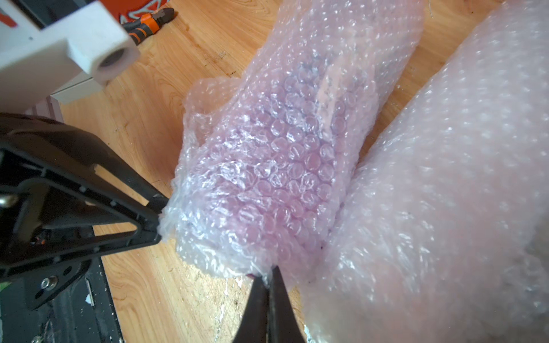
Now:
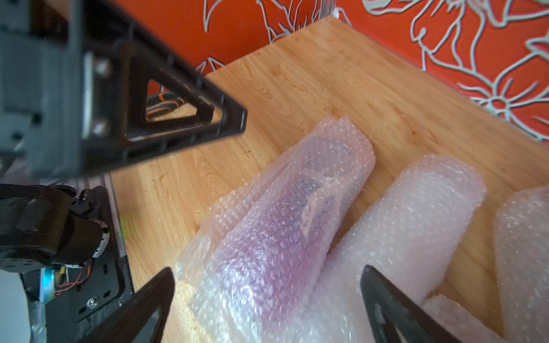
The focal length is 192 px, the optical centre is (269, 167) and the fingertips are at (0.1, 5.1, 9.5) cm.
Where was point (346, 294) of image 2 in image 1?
[403, 198]
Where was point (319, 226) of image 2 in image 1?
[352, 107]
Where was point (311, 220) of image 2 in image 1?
[335, 99]
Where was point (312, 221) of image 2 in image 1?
[340, 99]
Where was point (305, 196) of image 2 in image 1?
[325, 62]
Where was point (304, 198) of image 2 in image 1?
[323, 65]
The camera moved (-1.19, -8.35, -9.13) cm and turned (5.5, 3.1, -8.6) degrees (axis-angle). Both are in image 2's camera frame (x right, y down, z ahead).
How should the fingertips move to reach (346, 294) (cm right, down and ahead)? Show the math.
In image 1: (403, 198)
Lens distortion: small, but non-square pixels can throw off triangulation
Depth by eye ≈ 20.5 cm
Right of the camera ≈ 8.3 cm
Down from the camera ≈ 12.6 cm
From the fingertips = (right, down, depth) - fingertips = (8.3, 12.6, 20.5) - (0.1, 5.1, 9.5) = (8.2, 7.5, 11.0) cm
Is that point where the fingertips would close? no
